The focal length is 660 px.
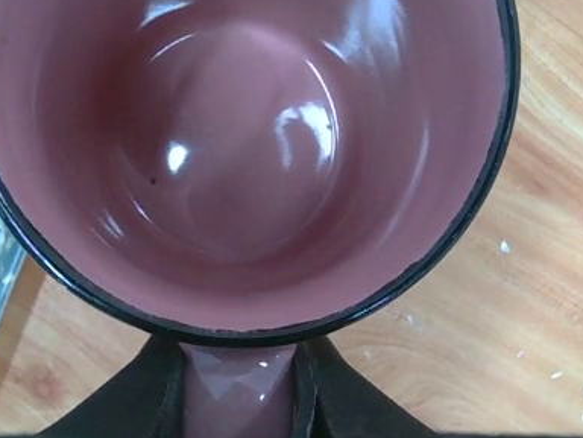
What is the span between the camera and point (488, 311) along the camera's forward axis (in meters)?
0.224

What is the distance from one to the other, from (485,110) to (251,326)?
4.9 centimetres

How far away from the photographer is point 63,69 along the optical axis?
113 mm

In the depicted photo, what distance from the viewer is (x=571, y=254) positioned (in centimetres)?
22.7

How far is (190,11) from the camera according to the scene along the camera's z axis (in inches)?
5.03

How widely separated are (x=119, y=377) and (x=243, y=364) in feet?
0.065

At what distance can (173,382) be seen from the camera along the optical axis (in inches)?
3.78

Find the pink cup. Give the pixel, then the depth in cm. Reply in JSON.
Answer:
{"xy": [234, 99], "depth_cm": 13.4}

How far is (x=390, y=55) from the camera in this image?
0.397 feet

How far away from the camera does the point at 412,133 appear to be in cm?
12.0

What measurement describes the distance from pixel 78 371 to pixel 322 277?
13.0 centimetres

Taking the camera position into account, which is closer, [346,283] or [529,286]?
[346,283]

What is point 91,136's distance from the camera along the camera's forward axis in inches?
4.83

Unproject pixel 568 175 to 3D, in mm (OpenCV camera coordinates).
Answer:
(93, -14, 226)

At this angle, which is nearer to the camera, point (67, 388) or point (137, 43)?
point (137, 43)

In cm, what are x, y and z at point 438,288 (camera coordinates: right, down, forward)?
(4.9, 2.3, 22.3)

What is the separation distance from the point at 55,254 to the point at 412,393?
6.19 inches

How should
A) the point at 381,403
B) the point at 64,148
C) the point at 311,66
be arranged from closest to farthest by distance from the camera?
1. the point at 381,403
2. the point at 64,148
3. the point at 311,66
